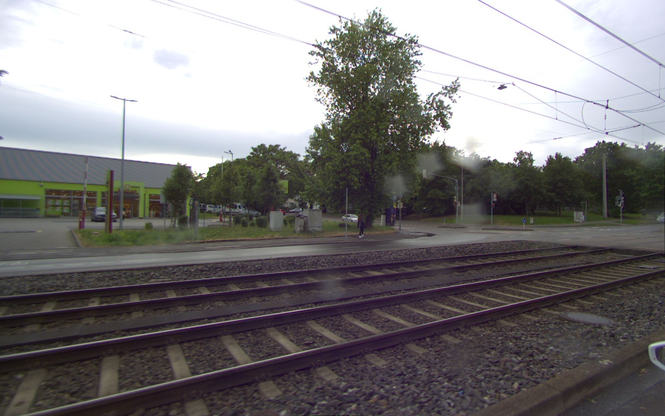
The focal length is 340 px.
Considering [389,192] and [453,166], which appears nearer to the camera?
[389,192]

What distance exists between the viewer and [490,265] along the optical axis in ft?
33.6

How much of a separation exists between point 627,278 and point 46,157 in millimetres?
53629

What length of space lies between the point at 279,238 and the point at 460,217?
43.3 m

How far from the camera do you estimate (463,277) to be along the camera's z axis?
854cm

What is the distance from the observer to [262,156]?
66.1 metres

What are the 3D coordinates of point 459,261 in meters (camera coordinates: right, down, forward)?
(4.28, 1.67, 11.70)

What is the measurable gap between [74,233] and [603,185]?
73346 mm

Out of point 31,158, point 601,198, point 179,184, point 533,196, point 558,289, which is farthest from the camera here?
point 601,198

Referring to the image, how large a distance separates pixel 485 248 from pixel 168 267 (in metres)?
11.9

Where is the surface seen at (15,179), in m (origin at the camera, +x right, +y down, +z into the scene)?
(-36.88, -3.43, 39.29)

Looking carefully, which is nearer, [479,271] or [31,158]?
[479,271]

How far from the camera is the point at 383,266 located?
1030 centimetres

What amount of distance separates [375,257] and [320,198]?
639 inches

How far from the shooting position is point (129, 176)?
153ft

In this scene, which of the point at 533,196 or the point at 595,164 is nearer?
the point at 533,196

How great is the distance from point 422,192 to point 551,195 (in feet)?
65.7

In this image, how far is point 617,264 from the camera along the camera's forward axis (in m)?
10.9

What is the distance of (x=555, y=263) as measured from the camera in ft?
35.8

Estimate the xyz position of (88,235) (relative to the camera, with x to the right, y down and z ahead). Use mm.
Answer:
(-11899, 1175, 16490)

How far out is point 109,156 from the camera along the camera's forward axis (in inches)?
1776

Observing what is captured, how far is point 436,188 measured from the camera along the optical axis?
59.4 metres

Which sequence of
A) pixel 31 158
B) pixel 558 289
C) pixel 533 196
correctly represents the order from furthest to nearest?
1. pixel 533 196
2. pixel 31 158
3. pixel 558 289
